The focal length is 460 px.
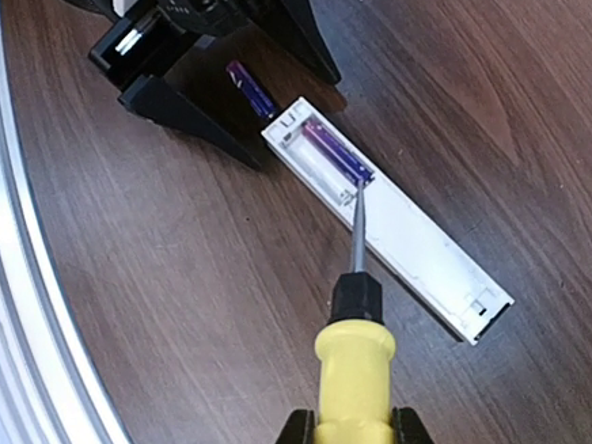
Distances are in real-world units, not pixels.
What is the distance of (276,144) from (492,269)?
0.426ft

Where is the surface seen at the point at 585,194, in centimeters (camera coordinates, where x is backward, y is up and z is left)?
(-22.4, 1.3, -16.3)

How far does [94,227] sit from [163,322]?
2.85 inches

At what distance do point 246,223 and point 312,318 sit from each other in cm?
6.2

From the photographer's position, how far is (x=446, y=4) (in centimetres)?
25.8

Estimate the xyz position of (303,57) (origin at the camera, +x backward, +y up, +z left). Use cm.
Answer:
(-24.0, 8.9, -0.3)

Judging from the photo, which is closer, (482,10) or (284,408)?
(284,408)

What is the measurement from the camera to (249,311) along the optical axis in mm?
240

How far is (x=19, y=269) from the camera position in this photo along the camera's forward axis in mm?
265

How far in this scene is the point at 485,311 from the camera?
0.661 ft

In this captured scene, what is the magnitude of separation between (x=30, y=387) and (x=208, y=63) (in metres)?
0.23

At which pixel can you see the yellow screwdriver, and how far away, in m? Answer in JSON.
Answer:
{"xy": [352, 364], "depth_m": 0.093}

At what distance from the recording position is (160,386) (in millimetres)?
239

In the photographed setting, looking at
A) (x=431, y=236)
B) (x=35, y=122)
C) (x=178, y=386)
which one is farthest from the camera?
(x=35, y=122)

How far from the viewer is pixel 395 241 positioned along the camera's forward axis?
21.4 cm

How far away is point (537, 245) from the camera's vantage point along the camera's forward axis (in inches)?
8.82

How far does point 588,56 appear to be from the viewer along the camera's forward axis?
0.782 feet

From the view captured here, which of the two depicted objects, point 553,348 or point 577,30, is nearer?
point 553,348
